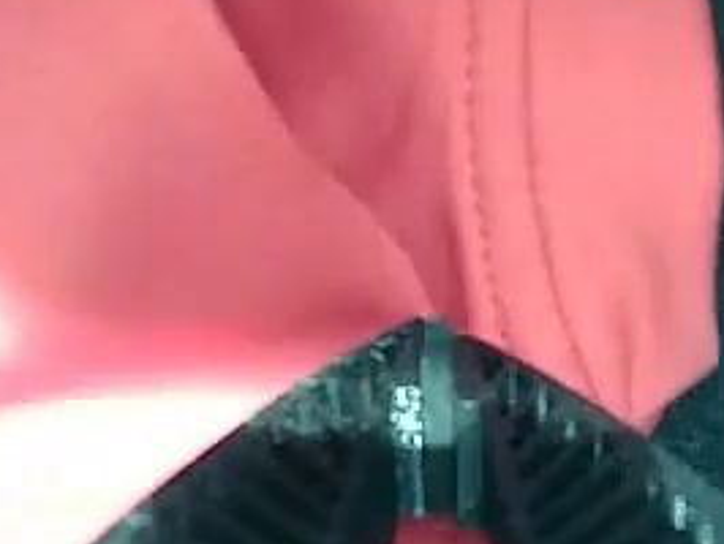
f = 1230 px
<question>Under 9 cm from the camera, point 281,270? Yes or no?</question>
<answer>no</answer>
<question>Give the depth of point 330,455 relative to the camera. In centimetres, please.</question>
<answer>That's 11.4 cm.</answer>
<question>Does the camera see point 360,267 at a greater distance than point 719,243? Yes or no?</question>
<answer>no</answer>
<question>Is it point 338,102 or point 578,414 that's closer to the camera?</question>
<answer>Point 578,414 is nearer.</answer>
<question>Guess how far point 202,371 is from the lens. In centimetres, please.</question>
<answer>About 13.7 cm.</answer>
